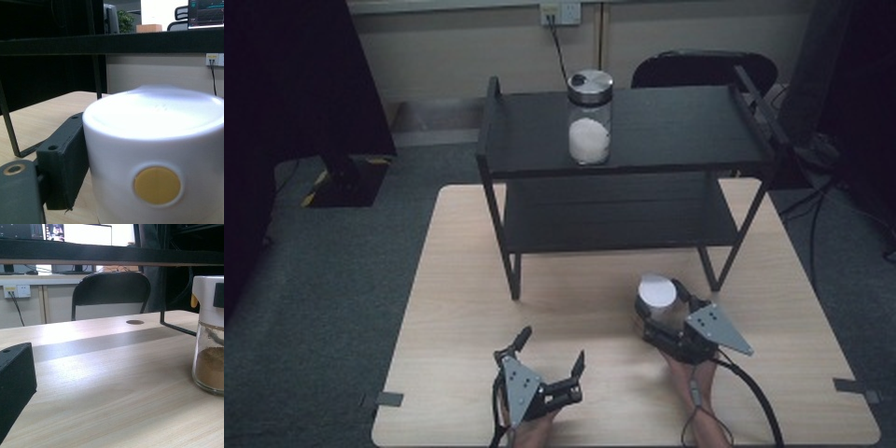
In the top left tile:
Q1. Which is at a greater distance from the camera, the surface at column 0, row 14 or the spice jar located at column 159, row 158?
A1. The surface at column 0, row 14

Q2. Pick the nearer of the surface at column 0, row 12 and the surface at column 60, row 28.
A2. The surface at column 0, row 12

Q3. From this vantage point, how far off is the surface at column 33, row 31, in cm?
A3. 147 cm

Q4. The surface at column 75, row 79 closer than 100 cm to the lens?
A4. No

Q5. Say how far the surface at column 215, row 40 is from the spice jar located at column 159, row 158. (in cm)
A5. 11 cm

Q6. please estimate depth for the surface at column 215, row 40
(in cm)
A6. 13 cm

